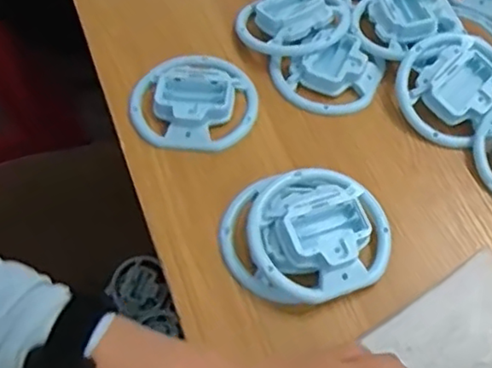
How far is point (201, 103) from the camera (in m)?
0.508
